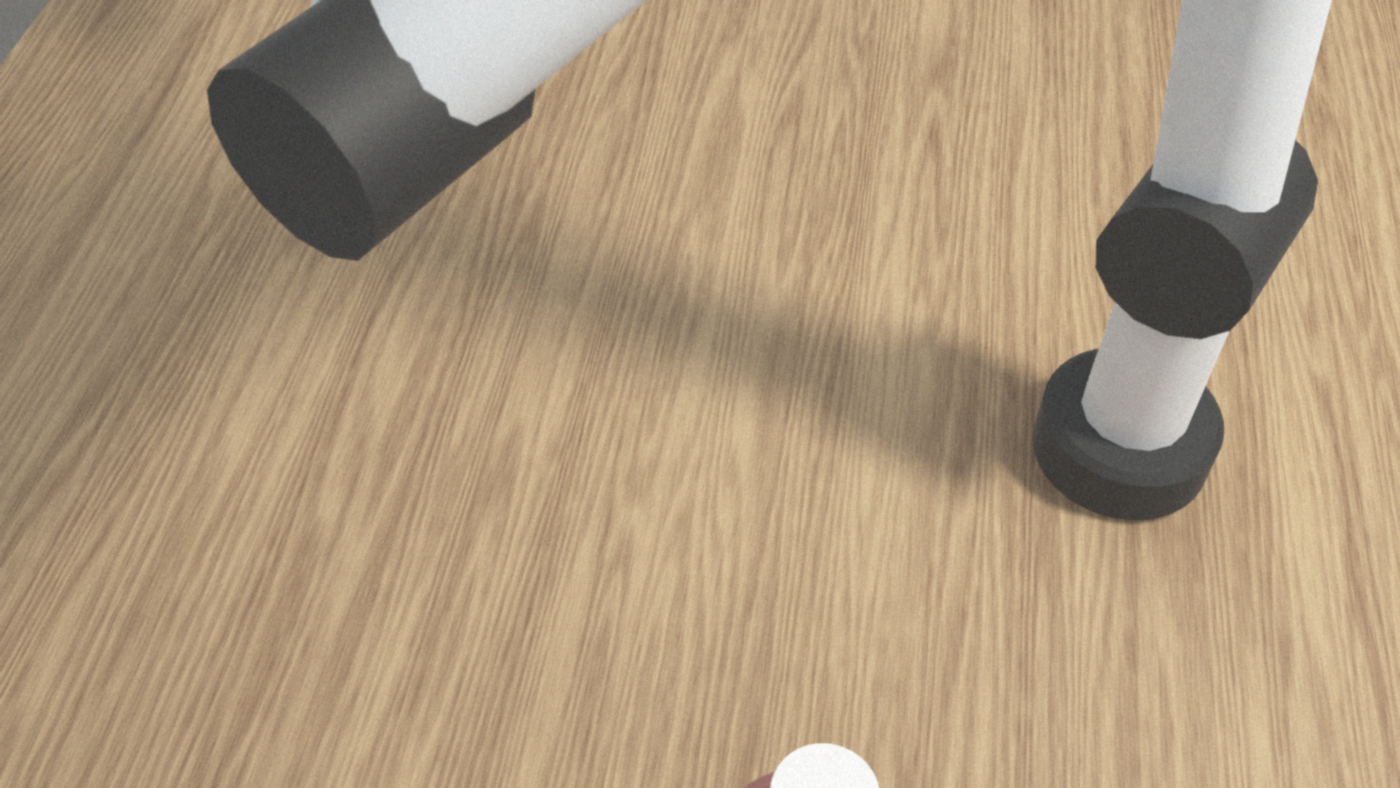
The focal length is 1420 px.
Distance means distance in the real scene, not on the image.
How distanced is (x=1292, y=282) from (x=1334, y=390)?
0.075 metres

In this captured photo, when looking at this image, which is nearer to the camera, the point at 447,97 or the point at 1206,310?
the point at 447,97

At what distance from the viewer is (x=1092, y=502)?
0.663 metres

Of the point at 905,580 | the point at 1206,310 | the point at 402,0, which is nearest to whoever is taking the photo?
the point at 402,0

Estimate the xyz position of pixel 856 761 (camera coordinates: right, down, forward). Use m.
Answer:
(0.044, 0.103, 0.397)

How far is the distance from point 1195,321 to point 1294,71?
4.28 inches

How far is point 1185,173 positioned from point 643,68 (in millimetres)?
426

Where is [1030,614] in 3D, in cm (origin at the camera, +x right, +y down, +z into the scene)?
(14.8, 9.9, 63.6)

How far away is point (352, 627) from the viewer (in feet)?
2.070

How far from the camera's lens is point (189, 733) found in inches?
23.57

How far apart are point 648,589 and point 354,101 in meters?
0.320

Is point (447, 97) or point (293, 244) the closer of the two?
point (447, 97)

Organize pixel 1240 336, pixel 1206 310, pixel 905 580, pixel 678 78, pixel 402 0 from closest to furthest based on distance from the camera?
pixel 402 0
pixel 1206 310
pixel 905 580
pixel 1240 336
pixel 678 78

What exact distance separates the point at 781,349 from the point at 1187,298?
0.232 metres

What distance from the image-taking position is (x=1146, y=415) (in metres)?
0.633

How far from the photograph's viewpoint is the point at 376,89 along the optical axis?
1.259ft

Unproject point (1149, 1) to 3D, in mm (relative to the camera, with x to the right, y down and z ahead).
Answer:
(293, -256, 927)

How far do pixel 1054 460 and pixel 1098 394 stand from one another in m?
0.040

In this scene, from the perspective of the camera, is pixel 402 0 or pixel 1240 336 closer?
pixel 402 0

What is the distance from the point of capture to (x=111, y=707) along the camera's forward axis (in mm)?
606

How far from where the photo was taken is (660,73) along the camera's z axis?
878mm

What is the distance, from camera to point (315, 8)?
0.403m

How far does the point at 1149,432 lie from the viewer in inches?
25.24
